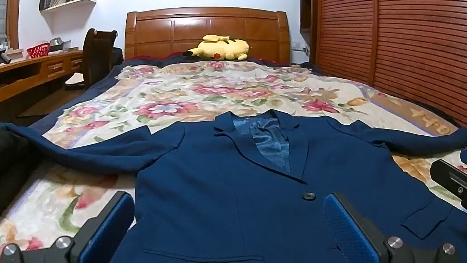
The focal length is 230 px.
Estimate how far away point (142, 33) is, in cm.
171.6
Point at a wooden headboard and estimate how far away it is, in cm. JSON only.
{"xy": [206, 31], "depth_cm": 180.2}
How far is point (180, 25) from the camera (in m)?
1.76
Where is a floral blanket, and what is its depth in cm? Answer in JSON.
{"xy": [195, 97], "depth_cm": 86.5}
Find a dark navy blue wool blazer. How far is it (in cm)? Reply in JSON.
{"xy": [232, 215], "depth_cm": 25.9}
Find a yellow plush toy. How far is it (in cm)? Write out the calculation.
Pixel: (221, 48)
Opposite edges: (197, 45), (249, 51)
Size in pixels = sqrt((249 - 197)^2 + (51 - 45)^2) = 52 px
Physical size ≈ 40.0 cm
Distance = focal length * physical size / size in pixels = 230 * 40.0 / 52 = 176.9 cm
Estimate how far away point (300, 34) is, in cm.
203.0
